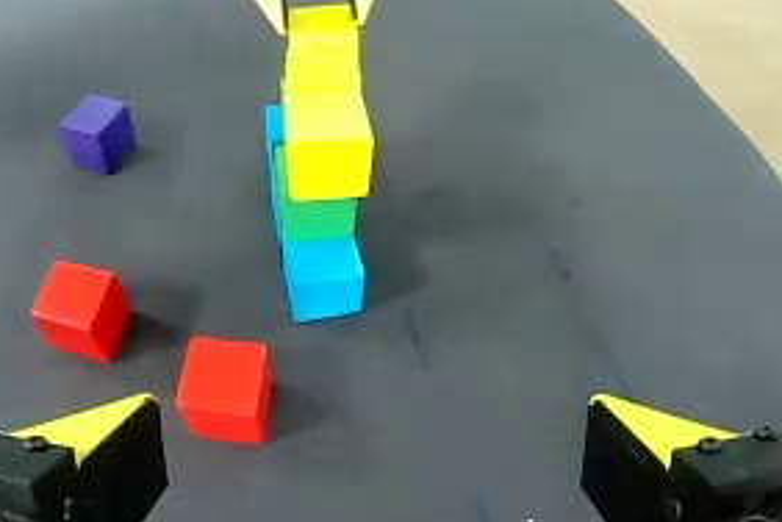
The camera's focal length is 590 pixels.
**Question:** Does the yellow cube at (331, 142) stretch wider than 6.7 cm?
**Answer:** no

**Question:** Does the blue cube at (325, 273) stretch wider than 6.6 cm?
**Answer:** no

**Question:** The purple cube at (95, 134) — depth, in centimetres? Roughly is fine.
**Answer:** 28

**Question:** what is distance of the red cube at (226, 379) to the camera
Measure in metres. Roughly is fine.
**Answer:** 0.20

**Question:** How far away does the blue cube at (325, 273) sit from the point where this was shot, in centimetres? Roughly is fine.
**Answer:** 24

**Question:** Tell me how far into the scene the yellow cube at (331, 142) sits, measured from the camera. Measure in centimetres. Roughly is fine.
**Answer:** 20

